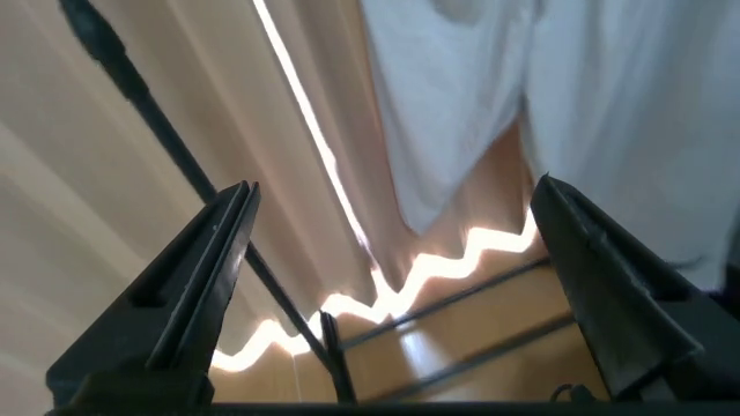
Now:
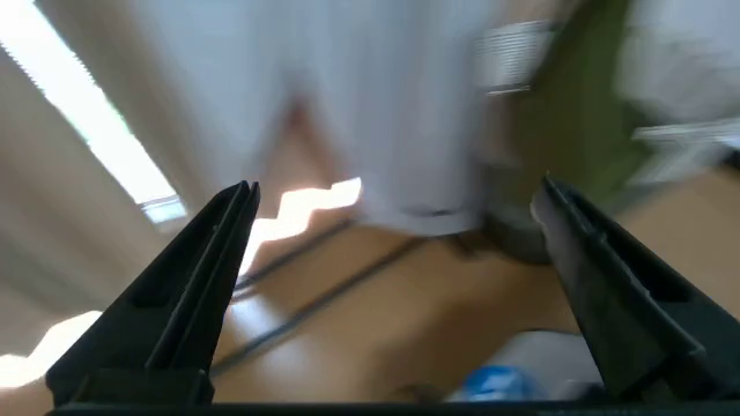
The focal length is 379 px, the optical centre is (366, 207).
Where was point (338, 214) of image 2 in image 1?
[514, 257]
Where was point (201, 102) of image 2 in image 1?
[421, 131]
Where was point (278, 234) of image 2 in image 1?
[447, 273]
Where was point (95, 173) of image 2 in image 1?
[310, 197]
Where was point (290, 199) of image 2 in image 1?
[465, 236]
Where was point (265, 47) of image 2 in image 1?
[497, 76]
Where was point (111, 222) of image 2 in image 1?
[312, 242]
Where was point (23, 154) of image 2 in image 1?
[265, 177]
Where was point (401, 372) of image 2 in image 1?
out of view
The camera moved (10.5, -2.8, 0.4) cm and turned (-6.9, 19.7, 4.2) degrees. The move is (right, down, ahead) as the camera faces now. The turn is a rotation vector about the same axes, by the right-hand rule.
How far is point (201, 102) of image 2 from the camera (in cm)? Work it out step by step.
Match in image 1: (421, 131)
Lens distortion: small
Without the rotation = (421, 131) rotated by (6.9, -19.7, -4.2) degrees = (281, 81)
Disparity in x = 281 - 201 = 80 px
Pixels from centre = 281 - 366 = -85 px
Depth = (focal length * move right - pixels from centre * move ahead) / disparity = (379 * 10.5 - (-85) * 0.4) / 80 = (3979.5 - (-34)) / 80 = 4013.5 / 80 = 50.2 cm
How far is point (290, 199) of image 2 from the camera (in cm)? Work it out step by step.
Match in image 1: (465, 236)
Lens distortion: small
Without the rotation = (465, 236) rotated by (6.9, -19.7, -4.2) degrees = (332, 187)
Disparity in x = 332 - 290 = 42 px
Pixels from centre = 332 - 366 = -34 px
Depth = (focal length * move right - pixels from centre * move ahead) / disparity = (379 * 10.5 - (-34) * 0.4) / 42 = (3979.5 - (-13.6)) / 42 = 3993.1 / 42 = 95.1 cm
